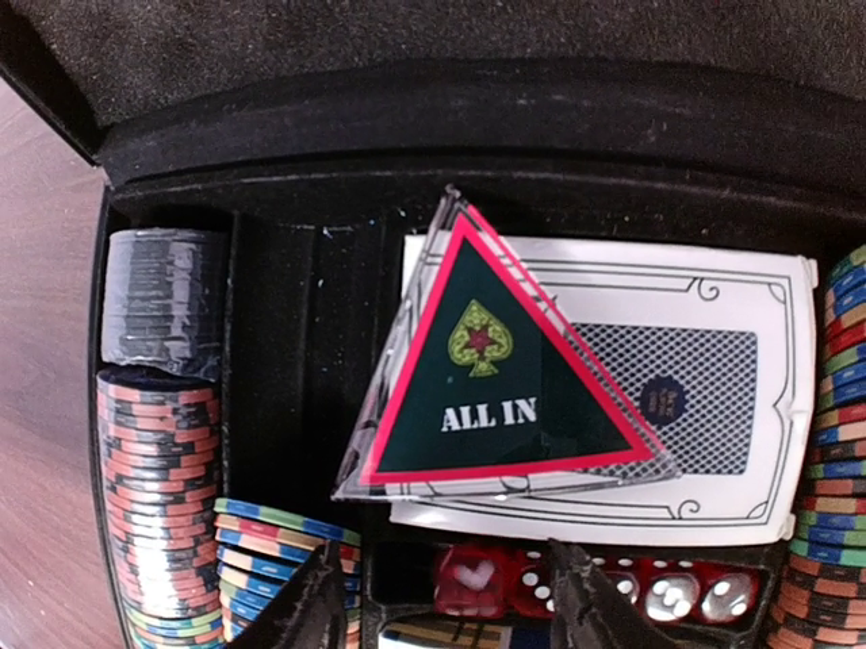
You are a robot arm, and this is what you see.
Q1. To drag the dice at (677, 588) away from the centre of the photo, which way should it be pulled, left or right?
A1. right

Q2. Ranking the objects by how close they appear to the image's bottom edge, closest first, does the deck at (704, 392) rank above the dice at (677, 588)?
A2. no

Q3. To push the dice at (677, 588) off the nearer of the photo's left and right edges, which side of it do I poke, left or right?
A3. left

